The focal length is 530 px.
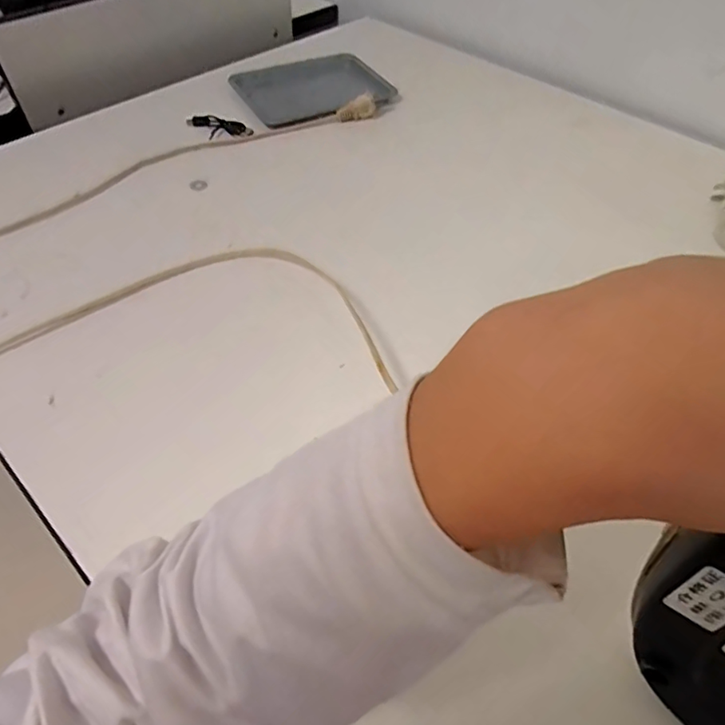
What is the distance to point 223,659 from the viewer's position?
158 millimetres

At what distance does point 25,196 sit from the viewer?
0.599 m

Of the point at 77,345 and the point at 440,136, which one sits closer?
the point at 77,345

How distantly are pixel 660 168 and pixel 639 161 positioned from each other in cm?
2.6

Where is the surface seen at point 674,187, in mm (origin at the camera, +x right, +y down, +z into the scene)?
(382, -215, 651)

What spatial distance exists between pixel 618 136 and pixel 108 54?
2.046ft

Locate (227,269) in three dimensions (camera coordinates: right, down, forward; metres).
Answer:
(-0.112, -0.077, 0.439)

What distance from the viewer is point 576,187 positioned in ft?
2.244

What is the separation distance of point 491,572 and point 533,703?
0.178 m

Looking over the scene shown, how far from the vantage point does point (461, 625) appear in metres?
0.138

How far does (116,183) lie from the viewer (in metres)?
0.492

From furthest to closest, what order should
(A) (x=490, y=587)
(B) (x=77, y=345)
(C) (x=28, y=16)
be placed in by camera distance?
(C) (x=28, y=16), (B) (x=77, y=345), (A) (x=490, y=587)

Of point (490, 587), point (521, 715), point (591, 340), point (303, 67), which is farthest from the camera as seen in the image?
point (303, 67)

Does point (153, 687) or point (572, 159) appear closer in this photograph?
point (153, 687)

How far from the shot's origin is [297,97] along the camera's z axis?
63.9 centimetres

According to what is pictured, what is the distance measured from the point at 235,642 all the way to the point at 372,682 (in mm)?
40

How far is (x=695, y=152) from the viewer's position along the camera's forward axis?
2.057 ft

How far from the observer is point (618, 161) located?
66.1 centimetres

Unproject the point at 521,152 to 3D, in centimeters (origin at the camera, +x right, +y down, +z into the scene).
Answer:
(20.0, -26.4, 66.7)

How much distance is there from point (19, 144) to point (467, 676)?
2.028 feet

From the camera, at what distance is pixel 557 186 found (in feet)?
2.252

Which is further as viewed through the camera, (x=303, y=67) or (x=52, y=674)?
(x=303, y=67)

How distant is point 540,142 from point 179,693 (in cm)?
68.2
